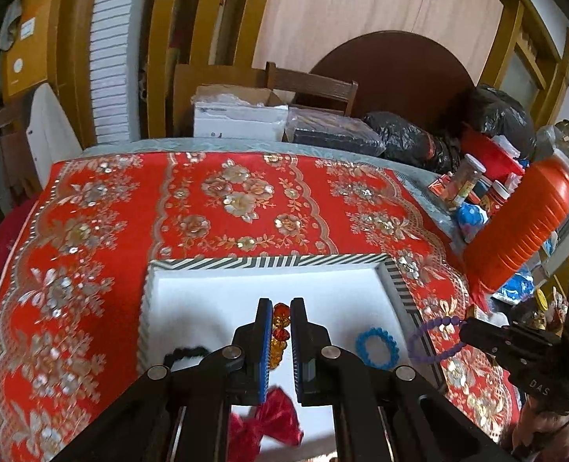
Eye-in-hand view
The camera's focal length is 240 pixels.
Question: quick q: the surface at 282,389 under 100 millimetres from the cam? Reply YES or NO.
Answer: NO

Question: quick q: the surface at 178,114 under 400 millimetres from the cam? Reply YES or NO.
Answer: NO

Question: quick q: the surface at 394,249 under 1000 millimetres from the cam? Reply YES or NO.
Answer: YES

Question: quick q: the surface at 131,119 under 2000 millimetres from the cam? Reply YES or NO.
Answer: YES

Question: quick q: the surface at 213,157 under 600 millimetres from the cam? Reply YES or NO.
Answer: YES

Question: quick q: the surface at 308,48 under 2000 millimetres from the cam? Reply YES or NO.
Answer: YES

